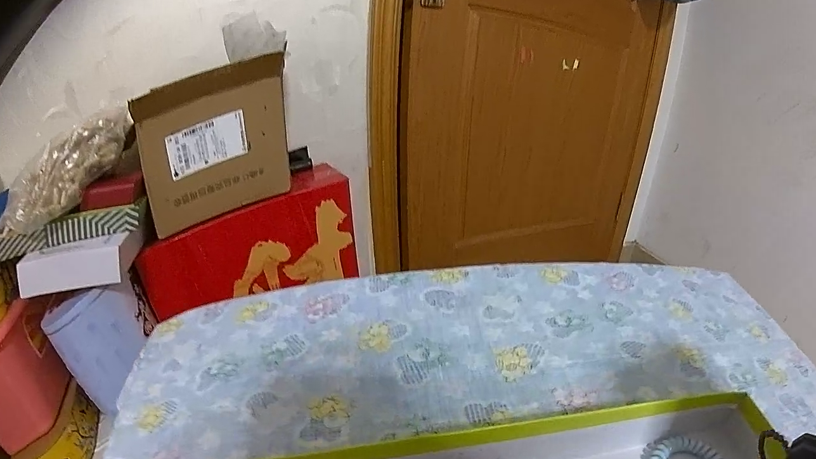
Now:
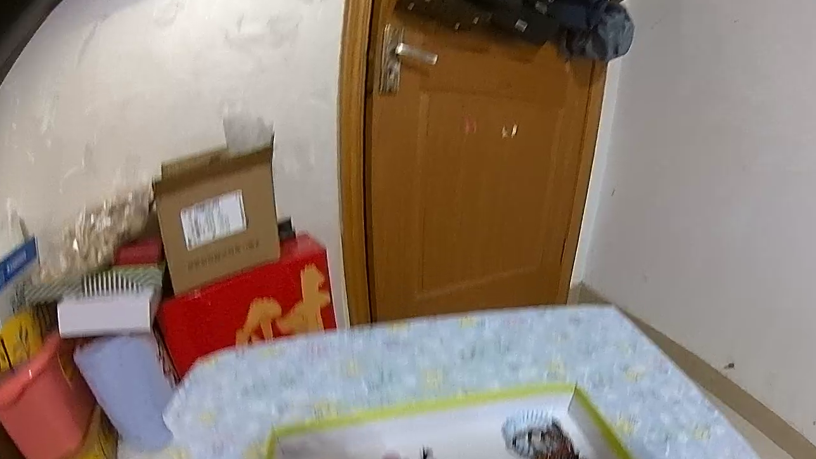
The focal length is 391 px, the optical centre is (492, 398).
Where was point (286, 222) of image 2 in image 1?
[300, 150]
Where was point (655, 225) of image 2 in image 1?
[723, 187]
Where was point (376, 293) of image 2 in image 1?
[408, 238]
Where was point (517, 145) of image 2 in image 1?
[578, 82]
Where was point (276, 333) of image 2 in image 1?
[284, 282]
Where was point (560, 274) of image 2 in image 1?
[614, 232]
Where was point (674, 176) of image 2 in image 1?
[747, 137]
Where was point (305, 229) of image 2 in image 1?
[325, 161]
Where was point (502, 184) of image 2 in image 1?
[559, 123]
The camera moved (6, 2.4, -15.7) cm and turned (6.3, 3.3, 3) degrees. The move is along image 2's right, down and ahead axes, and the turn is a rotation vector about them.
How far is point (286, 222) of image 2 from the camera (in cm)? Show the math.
Same point in image 1: (300, 150)
Lens distortion: too large to triangulate
Depth by eye ~ 76.1 cm
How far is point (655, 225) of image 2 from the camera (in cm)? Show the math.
Same point in image 1: (723, 187)
Lens distortion: too large to triangulate
Depth by eye ~ 122.5 cm
